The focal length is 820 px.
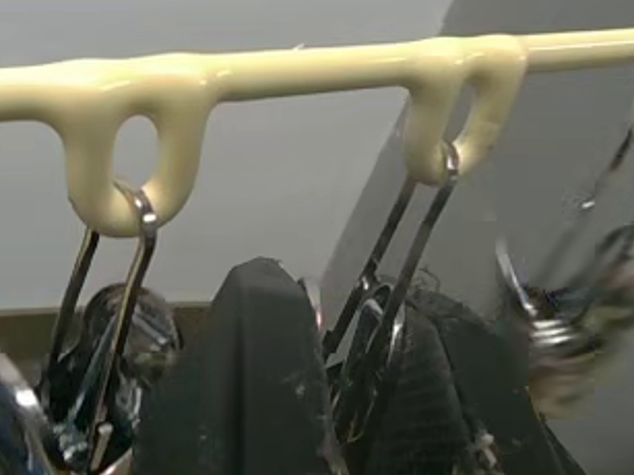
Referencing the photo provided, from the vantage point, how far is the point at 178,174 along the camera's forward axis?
0.10m

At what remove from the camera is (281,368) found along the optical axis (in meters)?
0.07

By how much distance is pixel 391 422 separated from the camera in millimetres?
85

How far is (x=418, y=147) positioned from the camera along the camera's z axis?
0.12 metres

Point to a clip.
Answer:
(356, 345)

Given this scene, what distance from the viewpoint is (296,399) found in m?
0.07

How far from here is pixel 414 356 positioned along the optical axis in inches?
3.42

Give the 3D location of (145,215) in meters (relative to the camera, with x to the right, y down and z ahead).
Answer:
(-0.022, -0.003, 0.105)

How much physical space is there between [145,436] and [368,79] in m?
0.06

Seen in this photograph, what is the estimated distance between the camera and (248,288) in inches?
3.50

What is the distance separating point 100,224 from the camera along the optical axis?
10.3cm

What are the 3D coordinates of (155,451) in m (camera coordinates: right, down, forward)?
(-0.014, 0.018, 0.067)

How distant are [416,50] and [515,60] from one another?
16mm
